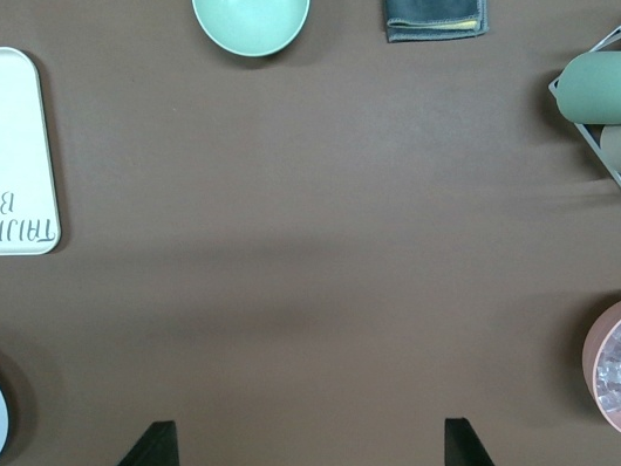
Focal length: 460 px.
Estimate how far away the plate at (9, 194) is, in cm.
59.8
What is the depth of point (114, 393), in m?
0.659
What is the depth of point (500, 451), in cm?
65.8
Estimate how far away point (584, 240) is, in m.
0.599
